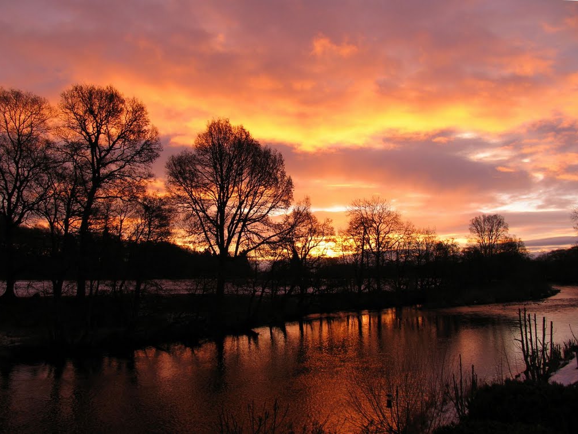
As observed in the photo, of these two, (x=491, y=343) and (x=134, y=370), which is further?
(x=491, y=343)

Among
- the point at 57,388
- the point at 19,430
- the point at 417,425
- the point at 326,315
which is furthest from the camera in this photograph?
the point at 326,315

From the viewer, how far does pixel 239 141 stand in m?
27.7

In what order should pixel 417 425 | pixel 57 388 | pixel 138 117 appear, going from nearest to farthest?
pixel 417 425 < pixel 57 388 < pixel 138 117

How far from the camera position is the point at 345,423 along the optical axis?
1045 centimetres

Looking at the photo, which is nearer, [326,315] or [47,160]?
[47,160]

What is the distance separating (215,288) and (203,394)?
1413 centimetres

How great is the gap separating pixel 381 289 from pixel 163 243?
103ft

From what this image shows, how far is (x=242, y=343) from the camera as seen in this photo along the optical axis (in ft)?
78.7

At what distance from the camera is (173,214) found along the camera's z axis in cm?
2709

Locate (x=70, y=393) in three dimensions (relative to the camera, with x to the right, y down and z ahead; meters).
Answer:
(-8.08, 6.52, 13.97)

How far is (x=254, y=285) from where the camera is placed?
3132 cm

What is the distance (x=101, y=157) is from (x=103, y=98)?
3795 millimetres

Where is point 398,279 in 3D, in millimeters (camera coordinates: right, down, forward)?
(14969, 8505, 51320)

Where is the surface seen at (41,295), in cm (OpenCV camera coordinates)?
(-1883, 597, 2877)

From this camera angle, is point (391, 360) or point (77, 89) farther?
point (77, 89)

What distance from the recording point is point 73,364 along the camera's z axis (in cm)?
1838

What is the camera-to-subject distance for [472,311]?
36871 millimetres

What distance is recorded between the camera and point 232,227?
92.1 ft

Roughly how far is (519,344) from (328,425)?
14.1 metres

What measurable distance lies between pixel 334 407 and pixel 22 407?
1022cm

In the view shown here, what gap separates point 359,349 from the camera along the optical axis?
20657 millimetres

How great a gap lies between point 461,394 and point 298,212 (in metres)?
24.2
